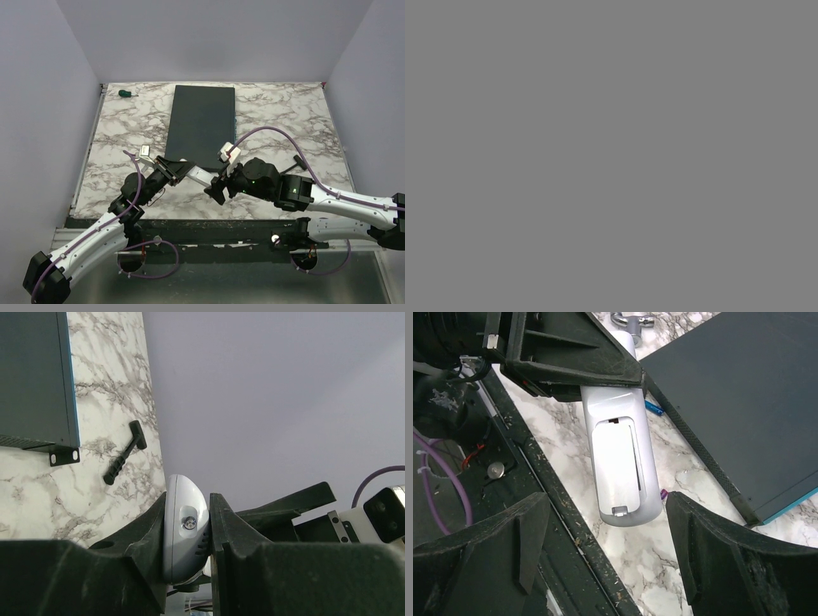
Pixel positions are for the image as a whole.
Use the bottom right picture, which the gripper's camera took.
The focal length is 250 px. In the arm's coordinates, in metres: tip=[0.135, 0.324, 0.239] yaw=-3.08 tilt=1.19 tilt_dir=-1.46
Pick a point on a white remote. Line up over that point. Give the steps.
White remote: pixel (619, 458)
Spot straight below the gripper: (610, 501)
Offset right in the picture ≈ 0.006 m
Offset up in the picture ≈ 0.028 m
Picture right, in the arm's axes = (cos(yaw), sin(yaw)) = (cos(-3.08), sin(-3.08)) = (-0.998, -0.062)
Picture up, in the arm's axes = (-sin(yaw), cos(yaw)) = (0.062, -0.998)
Move = offset right × picture right + offset up × picture up = 0.006 × (-0.998, -0.062) + 0.028 × (0.062, -0.998) = (-0.004, -0.028) m
New position = tip + move = (0.135, 0.324) + (-0.004, -0.028) = (0.131, 0.296) m
Distance to move = √((-0.004)² + (-0.028)²) = 0.028 m
Lined up to begin with (within 0.02 m)? 0.028 ≥ 0.02, so no
